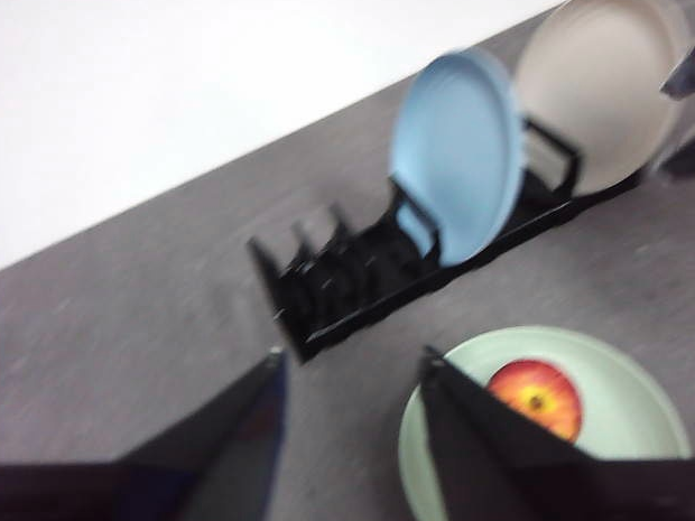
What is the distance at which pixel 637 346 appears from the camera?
0.437m

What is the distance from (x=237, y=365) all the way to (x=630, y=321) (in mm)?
382

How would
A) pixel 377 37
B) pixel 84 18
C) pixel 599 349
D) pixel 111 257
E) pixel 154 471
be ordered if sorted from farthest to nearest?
pixel 377 37 → pixel 111 257 → pixel 84 18 → pixel 599 349 → pixel 154 471

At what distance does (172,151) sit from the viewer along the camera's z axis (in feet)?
2.519

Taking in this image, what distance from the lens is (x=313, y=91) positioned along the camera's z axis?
79.4cm

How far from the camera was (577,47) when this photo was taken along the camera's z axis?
540 mm

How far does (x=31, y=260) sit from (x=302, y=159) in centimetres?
43.2

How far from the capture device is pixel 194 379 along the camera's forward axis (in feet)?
1.765

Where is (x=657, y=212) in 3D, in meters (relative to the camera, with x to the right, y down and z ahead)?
(0.322, -0.050, 0.527)

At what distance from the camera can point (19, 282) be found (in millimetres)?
741

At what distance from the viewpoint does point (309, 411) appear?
47.6 centimetres

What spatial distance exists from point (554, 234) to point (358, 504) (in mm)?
337

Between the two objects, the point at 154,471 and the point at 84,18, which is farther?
the point at 84,18

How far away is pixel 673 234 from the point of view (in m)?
0.503

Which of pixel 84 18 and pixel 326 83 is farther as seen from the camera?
pixel 326 83

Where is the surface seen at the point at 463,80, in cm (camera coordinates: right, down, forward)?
(11.2, -17.5, 49.4)

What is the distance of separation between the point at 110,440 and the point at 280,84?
530 mm

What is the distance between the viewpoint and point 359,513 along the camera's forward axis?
404 millimetres

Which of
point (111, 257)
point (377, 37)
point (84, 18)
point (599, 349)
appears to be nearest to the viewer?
point (599, 349)

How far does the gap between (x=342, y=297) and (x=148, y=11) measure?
439 mm

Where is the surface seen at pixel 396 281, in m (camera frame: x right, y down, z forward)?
(0.051, 0.023, 0.535)

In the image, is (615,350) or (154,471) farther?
(615,350)

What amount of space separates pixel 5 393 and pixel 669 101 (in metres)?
0.770
